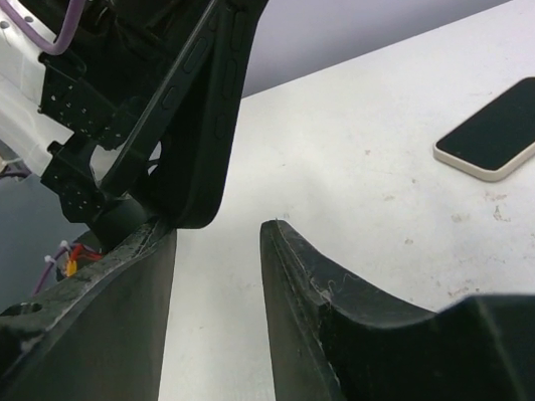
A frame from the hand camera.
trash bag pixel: not found
